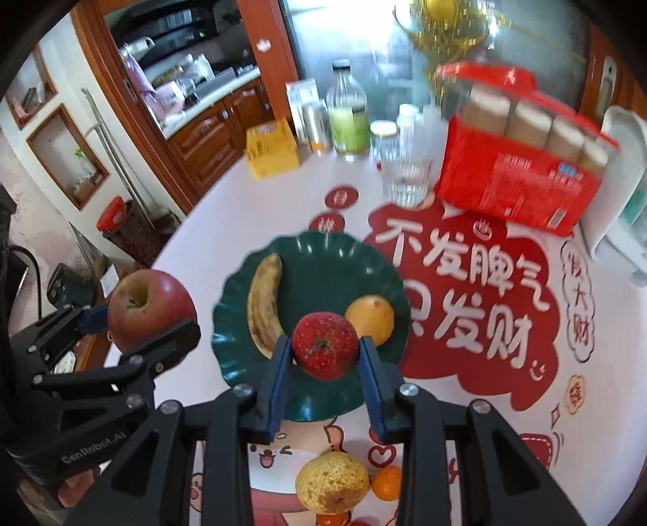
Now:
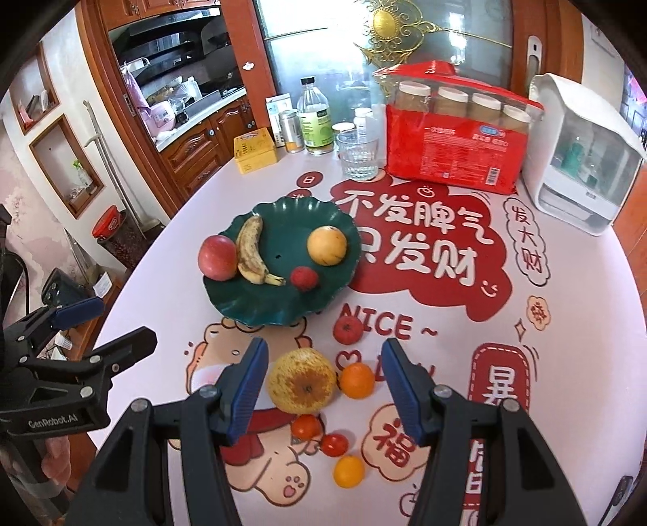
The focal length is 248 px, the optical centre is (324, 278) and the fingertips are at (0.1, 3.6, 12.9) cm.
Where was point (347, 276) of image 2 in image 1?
[392, 360]
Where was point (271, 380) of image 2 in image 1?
[300, 492]
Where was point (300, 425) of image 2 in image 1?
[328, 518]
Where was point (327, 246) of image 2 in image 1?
[369, 325]
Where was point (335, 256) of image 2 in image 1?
[379, 337]
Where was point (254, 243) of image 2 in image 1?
[271, 303]
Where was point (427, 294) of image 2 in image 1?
[475, 381]
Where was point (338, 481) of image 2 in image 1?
out of view
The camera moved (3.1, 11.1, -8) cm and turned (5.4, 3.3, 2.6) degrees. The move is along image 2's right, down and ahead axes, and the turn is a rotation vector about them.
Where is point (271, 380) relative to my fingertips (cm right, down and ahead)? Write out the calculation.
Same point in image 1: (300, 492)
Lens distortion: too large to triangulate
Depth ~ 22.2 cm
Right of the camera ~ -5.2 cm
Down from the camera ~ 9.9 cm
Offset = (right, down, depth) - fingertips = (-5.2, 9.9, 22.2) - (0.1, 3.6, 12.9) = (-5.3, 6.3, 9.3) cm
Would the fingertips close on that exact spot? no
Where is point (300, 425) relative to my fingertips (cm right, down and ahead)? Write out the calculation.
Same point in image 1: (328, 518)
Lens distortion: too large to triangulate
Depth ~ 22.1 cm
Right of the camera ~ -2.5 cm
Down from the camera ~ 15.0 cm
Offset = (right, down, depth) - fingertips = (-2.5, 15.0, 22.1) - (0.1, 3.6, 12.9) = (-2.6, 11.4, 9.2) cm
Would the fingertips close on that exact spot? no
